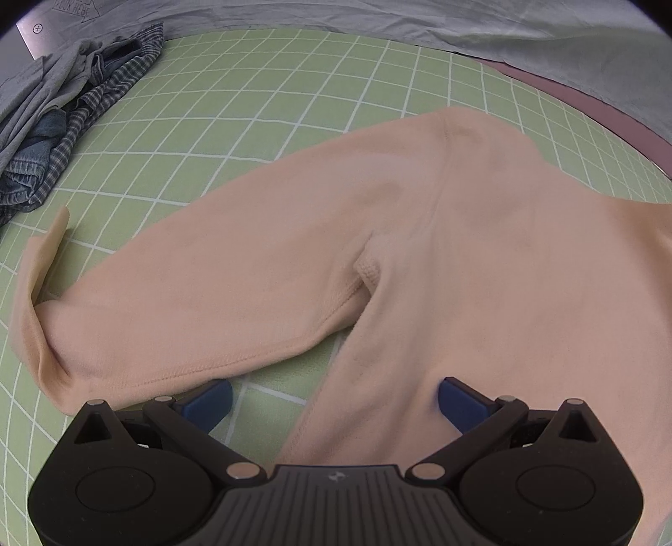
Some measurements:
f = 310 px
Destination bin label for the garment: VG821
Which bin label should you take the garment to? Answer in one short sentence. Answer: The garment should go to bin VG821.
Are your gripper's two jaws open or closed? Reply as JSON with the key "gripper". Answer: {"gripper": "open"}
I'm trying to figure out how much farther back pixel (568, 137) is than pixel (496, 216). Any idea? Report lengths in centimetres. Answer in JSON. Answer: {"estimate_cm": 4.4}
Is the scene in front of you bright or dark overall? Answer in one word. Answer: Bright
Give the depth of the green grid mat seen at (261, 97) relative to the camera. Report lengths in centimetres. Answer in JSON. Answer: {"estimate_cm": 22.9}
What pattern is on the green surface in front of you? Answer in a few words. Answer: A grid of white lines
